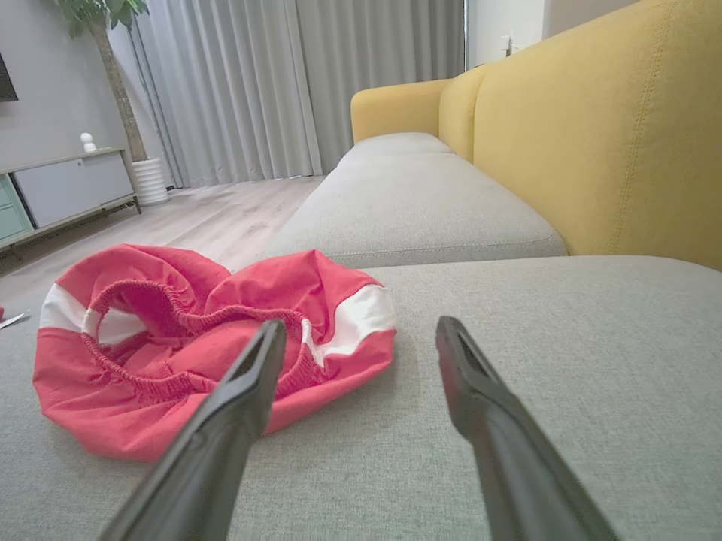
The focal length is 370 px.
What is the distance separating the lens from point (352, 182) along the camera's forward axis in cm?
109.0

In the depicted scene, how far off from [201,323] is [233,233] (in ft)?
6.404

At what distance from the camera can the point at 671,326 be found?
11.64 inches

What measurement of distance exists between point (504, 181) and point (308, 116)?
111.54 inches

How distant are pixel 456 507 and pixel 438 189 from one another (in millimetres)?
794

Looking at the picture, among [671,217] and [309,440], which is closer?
[309,440]

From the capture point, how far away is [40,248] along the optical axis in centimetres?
228.9

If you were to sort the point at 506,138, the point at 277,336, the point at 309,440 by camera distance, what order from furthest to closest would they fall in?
the point at 506,138
the point at 309,440
the point at 277,336

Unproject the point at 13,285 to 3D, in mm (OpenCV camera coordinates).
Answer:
(-1671, 70, 1709)

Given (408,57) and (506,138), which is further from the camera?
(408,57)

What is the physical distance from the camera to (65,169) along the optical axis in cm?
224.9

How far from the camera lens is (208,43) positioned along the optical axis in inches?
134.17

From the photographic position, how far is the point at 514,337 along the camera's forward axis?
0.960 ft

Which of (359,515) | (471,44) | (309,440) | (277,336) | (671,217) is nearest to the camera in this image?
(277,336)

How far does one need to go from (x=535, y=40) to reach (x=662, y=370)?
73.07 inches

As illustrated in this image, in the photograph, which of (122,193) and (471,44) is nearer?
(122,193)

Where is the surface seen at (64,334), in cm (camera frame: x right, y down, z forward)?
(-21.8, 4.7, 26.1)

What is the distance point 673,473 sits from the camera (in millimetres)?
179

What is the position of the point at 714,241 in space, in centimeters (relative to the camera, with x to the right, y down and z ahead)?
(52.2, -4.4, 54.2)

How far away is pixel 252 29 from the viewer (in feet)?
10.972

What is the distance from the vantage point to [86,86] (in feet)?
9.468

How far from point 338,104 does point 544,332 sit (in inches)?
142.40

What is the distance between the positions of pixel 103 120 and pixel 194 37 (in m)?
1.119
